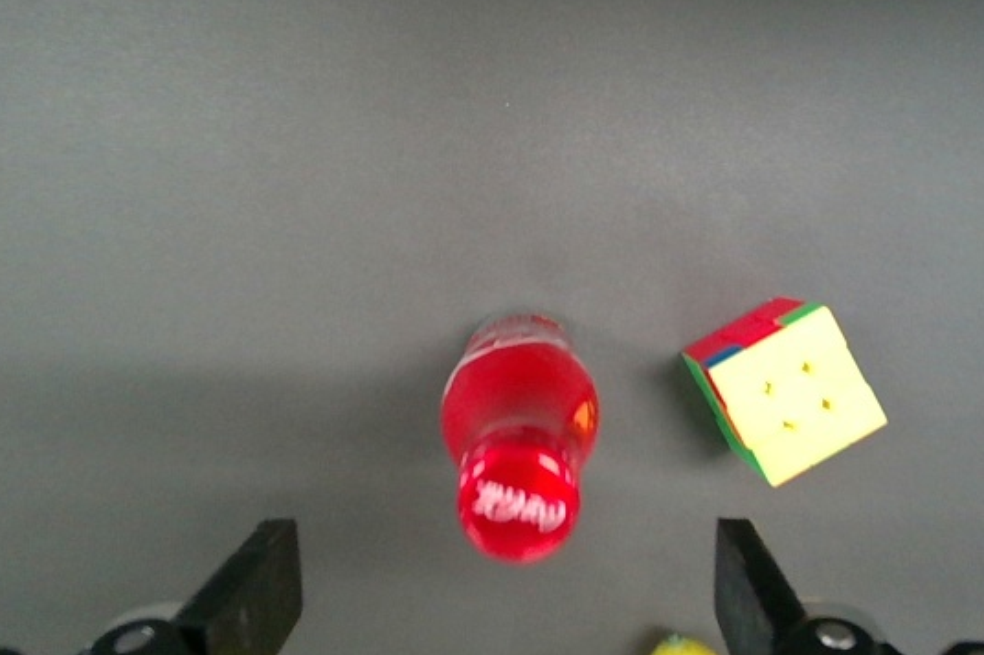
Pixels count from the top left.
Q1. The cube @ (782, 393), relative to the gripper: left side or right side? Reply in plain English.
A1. Compared with the jaws, the cube @ (782, 393) is off to the right.

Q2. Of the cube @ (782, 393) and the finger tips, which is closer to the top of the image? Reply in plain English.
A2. The cube @ (782, 393) is nearer the top of the image than the finger tips.

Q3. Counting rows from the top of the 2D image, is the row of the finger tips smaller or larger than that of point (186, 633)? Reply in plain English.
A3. The row number is smaller for the finger tips.

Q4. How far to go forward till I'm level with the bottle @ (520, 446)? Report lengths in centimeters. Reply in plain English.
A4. The remaining forward travel before the fingers are even with the bottle @ (520, 446) is 0.7 centimeters.

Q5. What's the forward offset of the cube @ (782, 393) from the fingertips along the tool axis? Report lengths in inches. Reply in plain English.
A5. Along the tool axis, the cube @ (782, 393) sits beyond the tool tip by 5.3 inches.

